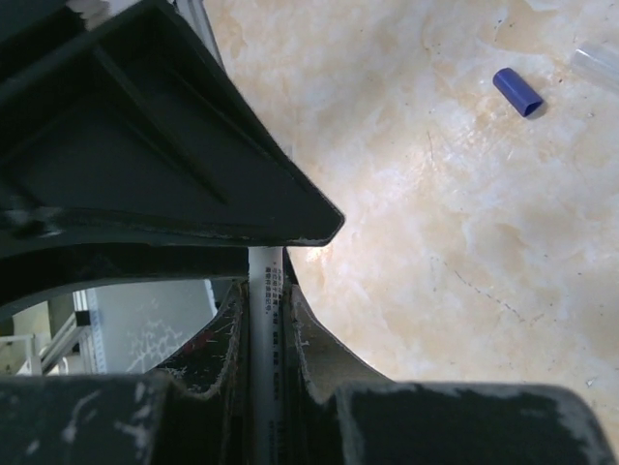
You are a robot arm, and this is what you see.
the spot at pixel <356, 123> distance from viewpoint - 342 mm
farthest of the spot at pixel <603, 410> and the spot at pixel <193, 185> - the spot at pixel <603, 410>
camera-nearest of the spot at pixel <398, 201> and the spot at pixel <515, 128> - the spot at pixel <515, 128>
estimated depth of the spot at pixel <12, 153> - 92 mm
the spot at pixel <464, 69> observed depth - 281 mm
